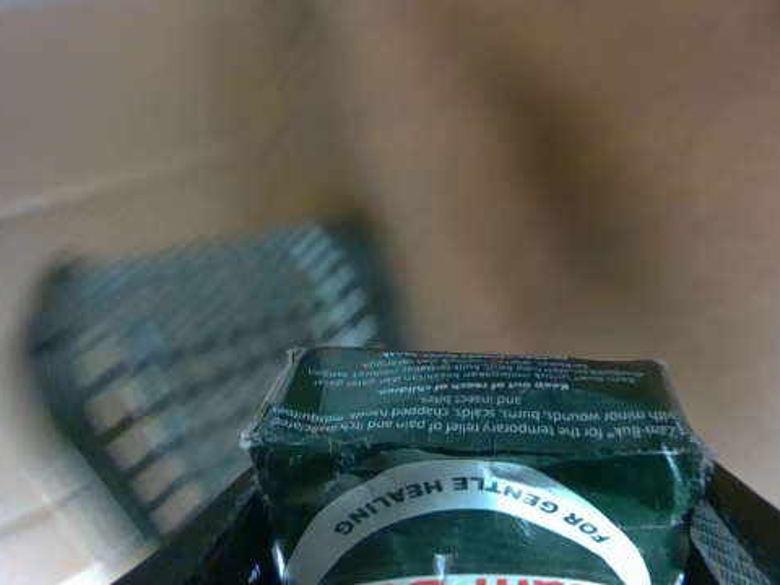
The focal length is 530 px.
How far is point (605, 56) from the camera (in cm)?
17.6
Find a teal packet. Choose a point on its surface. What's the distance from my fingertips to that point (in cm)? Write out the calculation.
Where the fingertips would meet: pixel (452, 484), depth: about 9.5 cm
Teal packet: pixel (463, 468), depth: about 6.5 cm
Ahead = object depth - fingertip depth = 6.5 - 9.5 = -3.0 cm
Right of the fingertips: about 0.1 cm
Down from the fingertips: about -1.3 cm
Total distance = sqrt(ahead^2 + right^2 + down^2) = sqrt((-3.0)^2 + 0.1^2 + (-1.3)^2) = 3.3 cm
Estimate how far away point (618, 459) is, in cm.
6.4
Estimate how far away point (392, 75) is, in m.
0.331
